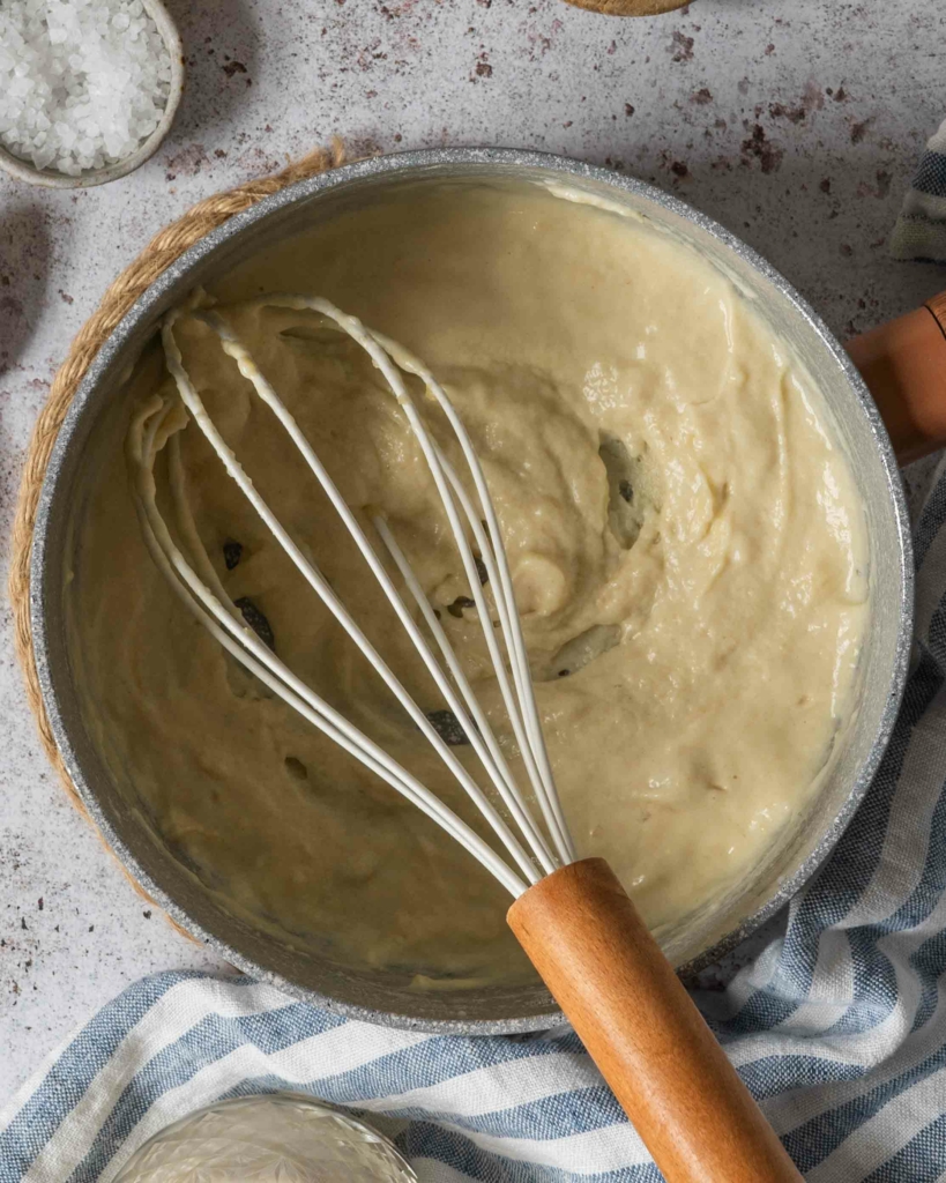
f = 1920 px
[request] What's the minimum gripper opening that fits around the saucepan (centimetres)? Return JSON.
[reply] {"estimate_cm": 19.4}
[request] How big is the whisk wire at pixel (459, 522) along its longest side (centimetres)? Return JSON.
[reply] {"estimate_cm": 15.0}
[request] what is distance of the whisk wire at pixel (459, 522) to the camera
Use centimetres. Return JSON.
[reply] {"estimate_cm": 43.2}
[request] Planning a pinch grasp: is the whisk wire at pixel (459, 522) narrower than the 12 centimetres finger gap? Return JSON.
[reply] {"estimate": true}
